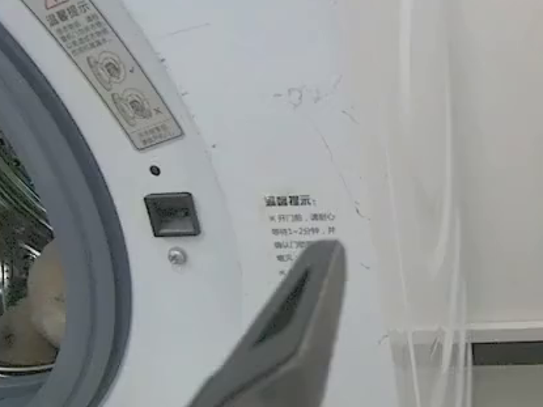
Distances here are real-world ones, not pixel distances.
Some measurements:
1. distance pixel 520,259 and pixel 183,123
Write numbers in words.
Sixty-four centimetres.
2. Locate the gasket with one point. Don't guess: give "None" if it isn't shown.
101,282
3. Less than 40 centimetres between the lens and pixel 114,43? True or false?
True.
